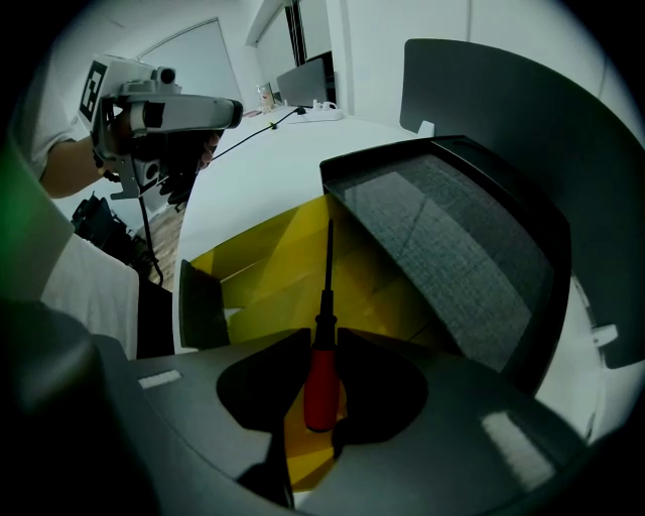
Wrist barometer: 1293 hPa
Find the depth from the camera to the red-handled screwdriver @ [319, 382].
~9.2 cm.
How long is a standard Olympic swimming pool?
50 metres
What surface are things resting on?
A white table
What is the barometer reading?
1293 hPa
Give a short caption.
Gripper holding a screwdriver
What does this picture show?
A gripper's dark jaws hold a red and black screwdriver above a white table with a yellow item and a black-framed grey panel on it, while a person holds another device at the left.
